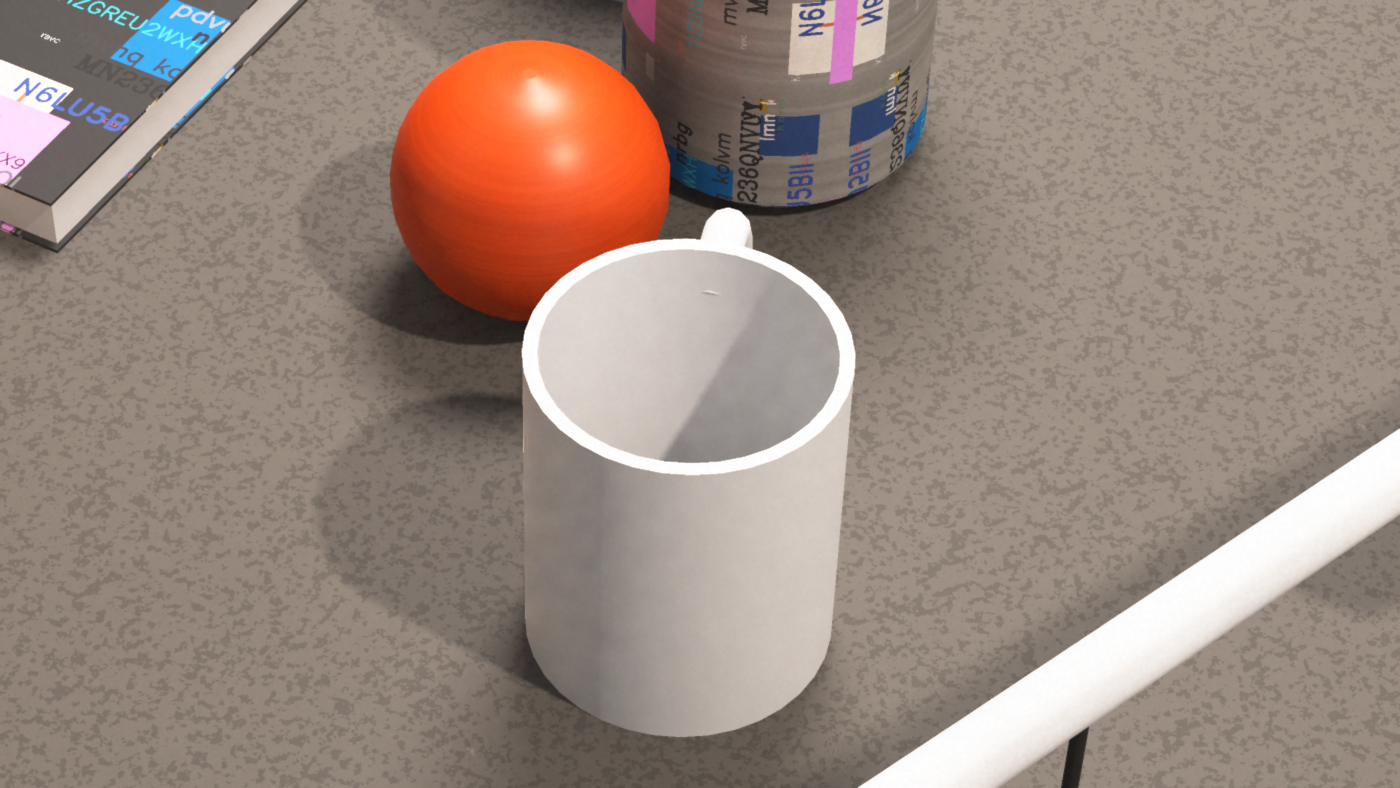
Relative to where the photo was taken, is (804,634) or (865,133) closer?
(804,634)

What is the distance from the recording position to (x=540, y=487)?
2.323ft

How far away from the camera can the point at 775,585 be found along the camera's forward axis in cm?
71.2

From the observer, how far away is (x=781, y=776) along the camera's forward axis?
0.73 m

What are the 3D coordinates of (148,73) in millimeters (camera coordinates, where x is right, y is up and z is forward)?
(-139, 81, 861)

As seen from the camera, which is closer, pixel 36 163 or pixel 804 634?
pixel 804 634

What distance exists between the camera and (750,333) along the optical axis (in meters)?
0.74

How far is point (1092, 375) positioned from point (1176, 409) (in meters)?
0.02

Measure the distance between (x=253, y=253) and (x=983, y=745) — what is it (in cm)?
39.9

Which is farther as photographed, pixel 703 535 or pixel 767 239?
pixel 767 239

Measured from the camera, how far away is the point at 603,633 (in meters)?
0.72

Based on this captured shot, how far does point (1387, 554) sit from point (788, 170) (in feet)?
0.57

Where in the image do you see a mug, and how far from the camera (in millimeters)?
[684,546], 694 millimeters

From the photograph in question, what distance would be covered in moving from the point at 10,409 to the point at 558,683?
155 millimetres

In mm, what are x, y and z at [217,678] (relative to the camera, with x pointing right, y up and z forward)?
(-106, -62, 746)

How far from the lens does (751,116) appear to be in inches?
32.65

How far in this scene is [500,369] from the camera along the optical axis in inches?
32.09

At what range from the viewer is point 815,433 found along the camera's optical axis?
0.69 meters
